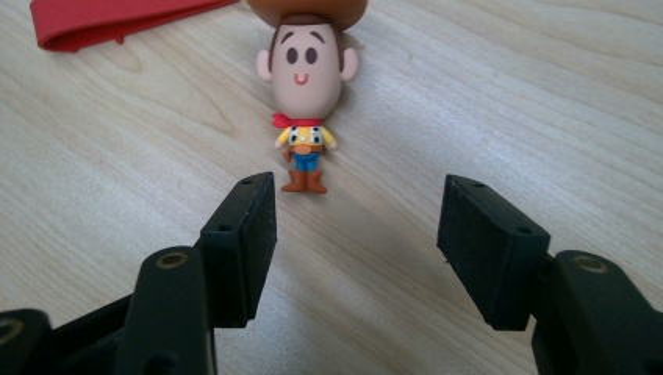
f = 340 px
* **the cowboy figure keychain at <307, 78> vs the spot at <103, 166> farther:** spot at <103, 166>
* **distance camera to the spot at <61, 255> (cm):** 13.4
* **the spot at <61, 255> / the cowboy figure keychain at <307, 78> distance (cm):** 12.0
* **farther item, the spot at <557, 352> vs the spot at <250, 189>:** spot at <250, 189>
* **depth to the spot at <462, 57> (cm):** 13.2
